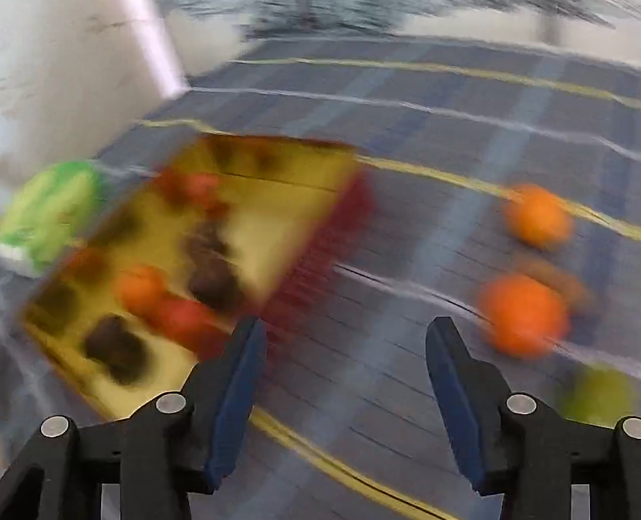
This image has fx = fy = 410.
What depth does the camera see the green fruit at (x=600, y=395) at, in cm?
13.8 centimetres
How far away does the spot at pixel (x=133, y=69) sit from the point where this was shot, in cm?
102.1 centimetres
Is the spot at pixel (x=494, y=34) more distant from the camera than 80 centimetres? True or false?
false
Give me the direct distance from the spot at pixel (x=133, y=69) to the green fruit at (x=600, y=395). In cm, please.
127.3 centimetres
